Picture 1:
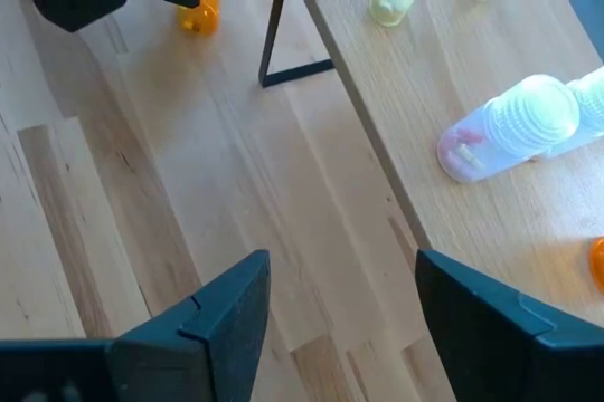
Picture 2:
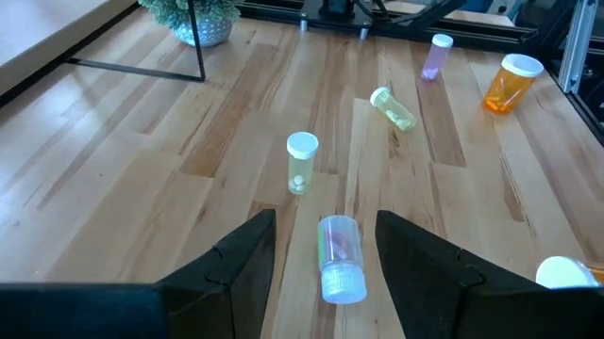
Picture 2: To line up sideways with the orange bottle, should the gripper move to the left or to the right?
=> right
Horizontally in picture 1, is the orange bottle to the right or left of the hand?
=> left
